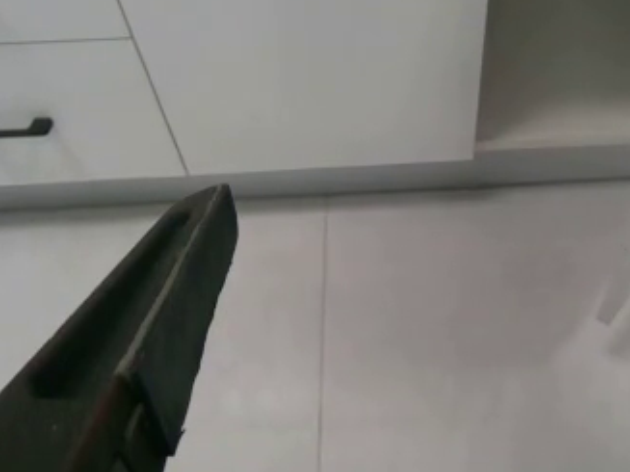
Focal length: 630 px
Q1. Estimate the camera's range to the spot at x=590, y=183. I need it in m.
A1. 0.901

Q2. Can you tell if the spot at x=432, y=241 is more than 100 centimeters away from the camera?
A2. no

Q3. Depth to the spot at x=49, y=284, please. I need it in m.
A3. 0.907

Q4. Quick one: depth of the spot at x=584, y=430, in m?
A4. 0.679

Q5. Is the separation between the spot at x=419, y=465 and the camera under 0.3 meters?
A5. no

